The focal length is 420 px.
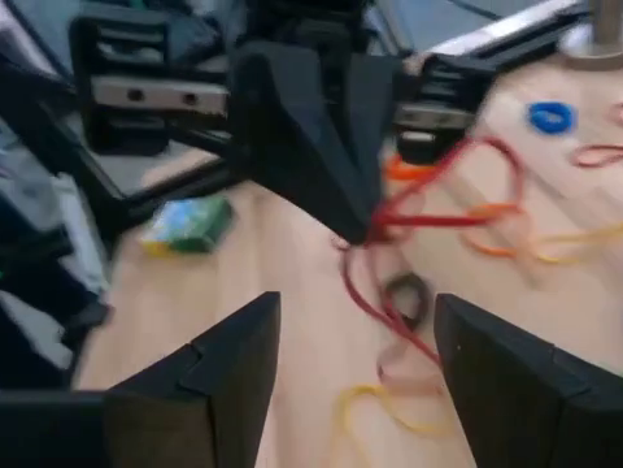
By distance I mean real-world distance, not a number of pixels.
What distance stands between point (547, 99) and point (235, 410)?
0.527m

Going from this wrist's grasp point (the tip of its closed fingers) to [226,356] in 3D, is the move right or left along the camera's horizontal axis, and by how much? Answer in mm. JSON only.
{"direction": "left", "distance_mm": 28}

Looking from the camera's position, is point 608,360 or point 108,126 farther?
point 608,360

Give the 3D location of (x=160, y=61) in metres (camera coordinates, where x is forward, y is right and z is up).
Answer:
(0.164, -0.058, 0.067)

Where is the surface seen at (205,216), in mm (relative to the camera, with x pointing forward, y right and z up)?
(497, -123, 20)

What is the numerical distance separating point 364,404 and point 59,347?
351mm

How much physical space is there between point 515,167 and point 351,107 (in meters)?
0.309

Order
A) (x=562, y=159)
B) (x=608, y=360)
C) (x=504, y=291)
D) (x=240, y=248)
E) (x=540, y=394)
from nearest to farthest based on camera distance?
(x=540, y=394) < (x=608, y=360) < (x=504, y=291) < (x=562, y=159) < (x=240, y=248)

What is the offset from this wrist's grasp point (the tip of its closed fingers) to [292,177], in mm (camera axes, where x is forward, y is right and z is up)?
(51, -21, 41)

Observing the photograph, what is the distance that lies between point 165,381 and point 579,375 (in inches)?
2.46

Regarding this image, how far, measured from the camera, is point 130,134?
0.594 feet

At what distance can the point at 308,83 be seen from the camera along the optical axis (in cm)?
15.6

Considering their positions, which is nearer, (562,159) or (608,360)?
(608,360)

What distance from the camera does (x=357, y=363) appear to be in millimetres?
310

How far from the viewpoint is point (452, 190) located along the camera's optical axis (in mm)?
414

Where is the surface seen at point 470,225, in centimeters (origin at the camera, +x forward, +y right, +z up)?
(36.9, 14.2, 0.7)

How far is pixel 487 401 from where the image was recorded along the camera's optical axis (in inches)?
3.09

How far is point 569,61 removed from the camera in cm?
50.3

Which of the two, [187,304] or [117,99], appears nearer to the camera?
[117,99]

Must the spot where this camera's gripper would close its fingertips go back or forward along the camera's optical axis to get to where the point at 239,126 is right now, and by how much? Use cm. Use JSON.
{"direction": "forward", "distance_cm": 5.7}

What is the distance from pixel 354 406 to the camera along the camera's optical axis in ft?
0.938

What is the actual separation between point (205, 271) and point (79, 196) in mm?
220

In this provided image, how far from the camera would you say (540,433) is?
63 millimetres

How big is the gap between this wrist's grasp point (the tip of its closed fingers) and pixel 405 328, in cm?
22.1

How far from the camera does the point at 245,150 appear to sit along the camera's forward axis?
0.171 meters

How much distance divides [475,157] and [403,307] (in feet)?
0.669

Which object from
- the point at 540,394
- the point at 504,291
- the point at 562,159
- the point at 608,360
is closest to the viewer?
the point at 540,394
